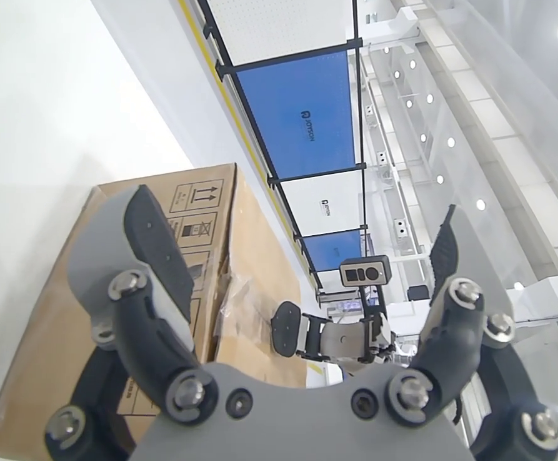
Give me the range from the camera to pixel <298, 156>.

About 317.1 centimetres

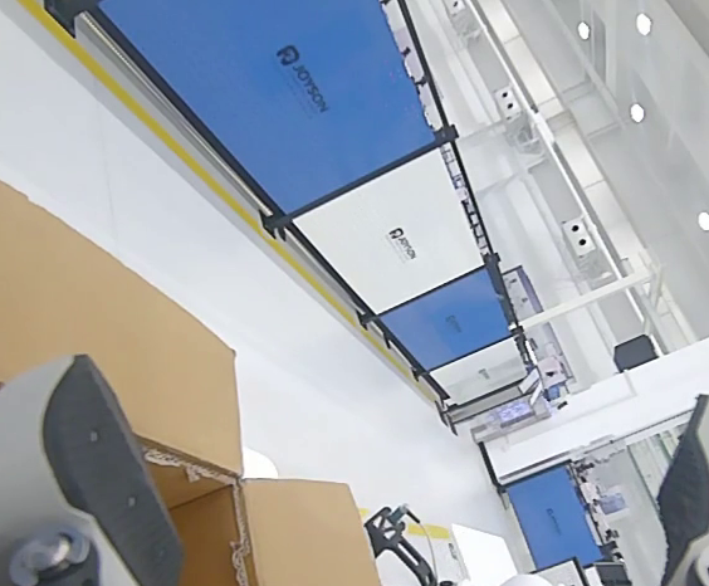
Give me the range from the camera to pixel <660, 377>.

About 571.9 centimetres

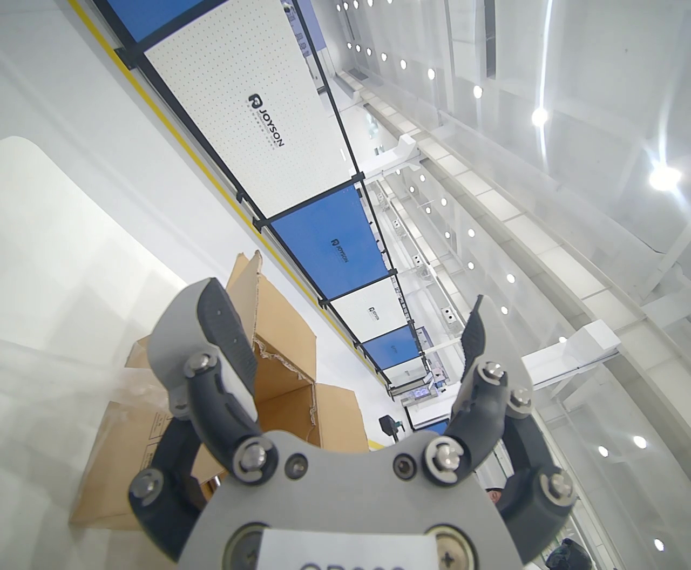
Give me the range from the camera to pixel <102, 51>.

About 134.7 centimetres

